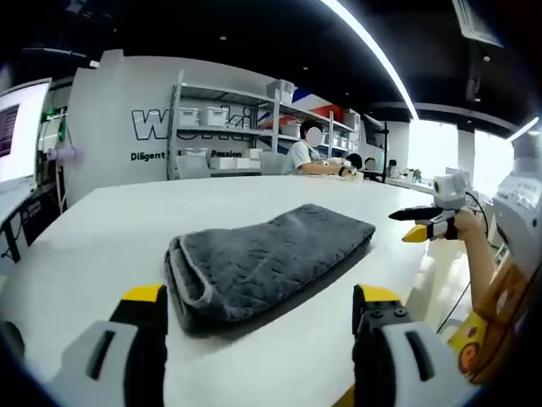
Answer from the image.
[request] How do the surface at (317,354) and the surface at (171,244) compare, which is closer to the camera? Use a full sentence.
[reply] Between the surface at (317,354) and the surface at (171,244), the one closer to the camera is the surface at (317,354).
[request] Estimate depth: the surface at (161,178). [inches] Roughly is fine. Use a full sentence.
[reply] Measured from the camera, the surface at (161,178) is 89 in away.
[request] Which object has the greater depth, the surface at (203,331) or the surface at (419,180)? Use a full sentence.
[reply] Comparing how far the surface at (203,331) and the surface at (419,180) are from the camera, the farther is the surface at (419,180).
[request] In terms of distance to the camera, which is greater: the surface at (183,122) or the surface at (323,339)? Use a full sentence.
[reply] In terms of distance to the camera, between the surface at (183,122) and the surface at (323,339) the larger belongs to the surface at (183,122).
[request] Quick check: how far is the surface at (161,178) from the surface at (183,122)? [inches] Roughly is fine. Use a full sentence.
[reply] The direct distance between the surface at (161,178) and the surface at (183,122) works out to 33 in.
